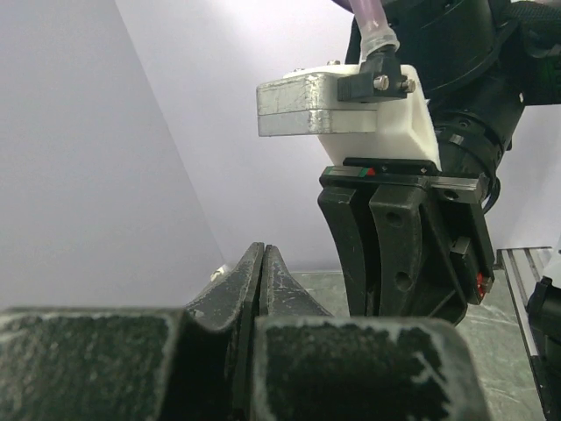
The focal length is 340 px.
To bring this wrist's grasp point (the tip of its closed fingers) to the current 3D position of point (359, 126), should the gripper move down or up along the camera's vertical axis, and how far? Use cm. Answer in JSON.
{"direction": "up", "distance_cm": 5.4}

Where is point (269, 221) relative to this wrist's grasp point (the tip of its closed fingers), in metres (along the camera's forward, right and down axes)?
(0.753, -0.028, 0.003)

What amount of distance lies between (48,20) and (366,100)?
0.745m

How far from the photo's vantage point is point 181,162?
2.971 ft

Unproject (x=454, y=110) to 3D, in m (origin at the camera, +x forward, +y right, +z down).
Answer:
(0.192, 0.098, -0.057)

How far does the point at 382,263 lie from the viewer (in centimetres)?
16.4

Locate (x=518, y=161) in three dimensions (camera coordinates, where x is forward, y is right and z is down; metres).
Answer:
(0.627, 0.441, -0.094)

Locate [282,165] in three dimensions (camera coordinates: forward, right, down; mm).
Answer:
(809, 7, -112)

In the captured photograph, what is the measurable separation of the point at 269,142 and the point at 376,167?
2.124ft

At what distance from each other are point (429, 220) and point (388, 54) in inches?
2.76

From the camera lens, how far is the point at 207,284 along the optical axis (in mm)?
977

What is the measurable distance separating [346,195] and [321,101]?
0.051 meters

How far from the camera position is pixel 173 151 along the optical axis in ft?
2.904

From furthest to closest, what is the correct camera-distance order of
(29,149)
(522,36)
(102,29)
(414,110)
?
(102,29), (29,149), (522,36), (414,110)

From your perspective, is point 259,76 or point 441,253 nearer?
point 441,253

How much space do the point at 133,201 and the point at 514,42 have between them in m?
0.741

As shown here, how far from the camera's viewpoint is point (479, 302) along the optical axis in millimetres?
188

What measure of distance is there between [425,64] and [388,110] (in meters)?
0.061

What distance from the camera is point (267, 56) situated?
2.293ft

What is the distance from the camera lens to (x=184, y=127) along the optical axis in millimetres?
856

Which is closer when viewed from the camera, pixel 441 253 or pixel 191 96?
pixel 441 253

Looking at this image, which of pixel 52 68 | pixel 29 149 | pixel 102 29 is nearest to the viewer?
pixel 29 149

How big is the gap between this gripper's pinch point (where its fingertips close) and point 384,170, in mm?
62

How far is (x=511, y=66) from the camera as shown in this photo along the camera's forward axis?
20.0 centimetres

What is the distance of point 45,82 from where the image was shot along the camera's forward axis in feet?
2.015

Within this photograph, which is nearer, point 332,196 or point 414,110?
point 414,110

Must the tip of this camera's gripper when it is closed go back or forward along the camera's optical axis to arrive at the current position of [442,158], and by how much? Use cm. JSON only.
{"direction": "forward", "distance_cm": 3.2}
